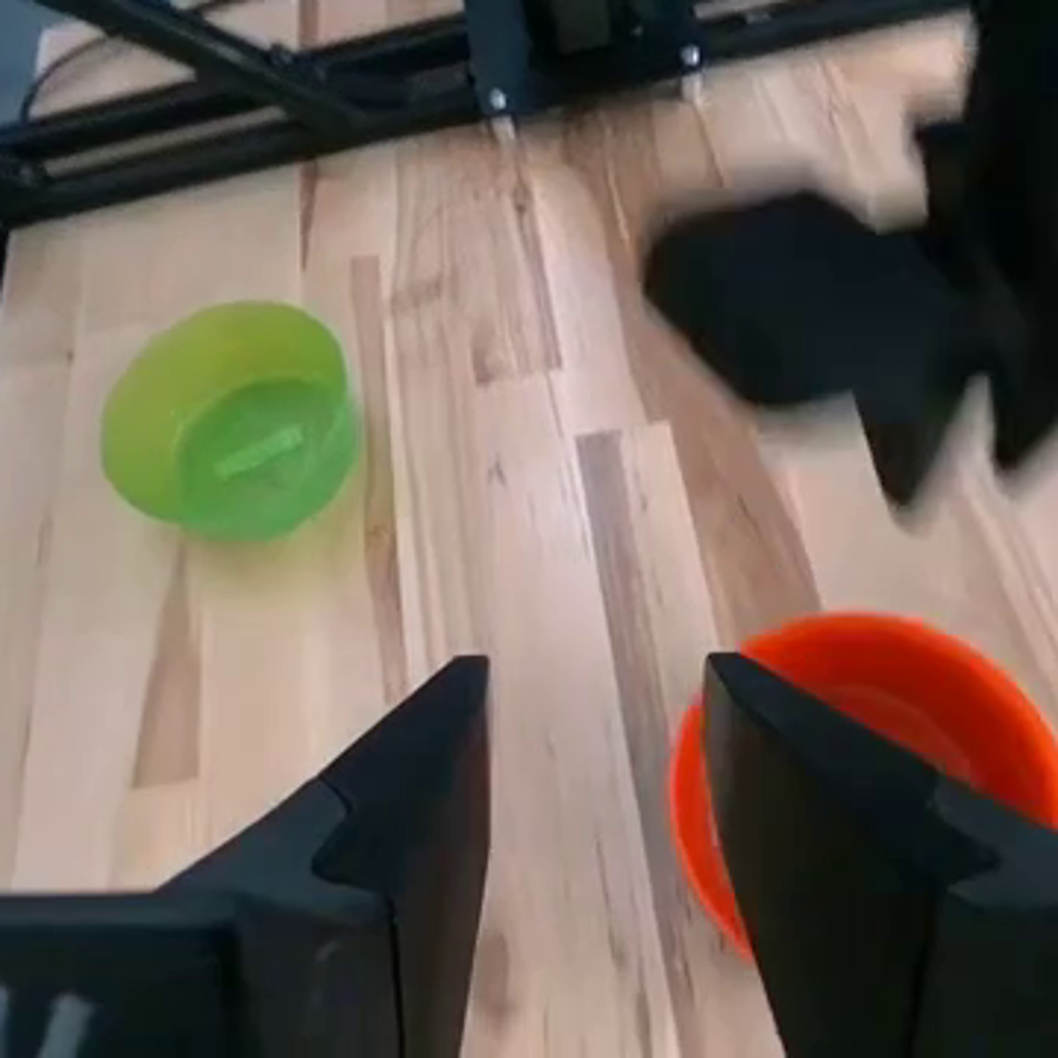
Suppose a sheet of paper hides the photo's left half. Would most of the round translucent green plastic bowl near [227, 421] be hidden?
Answer: Yes
Which side edge, right or left, could the round translucent green plastic bowl near [227, 421] reach with the shorter sideways trip?
Answer: Left
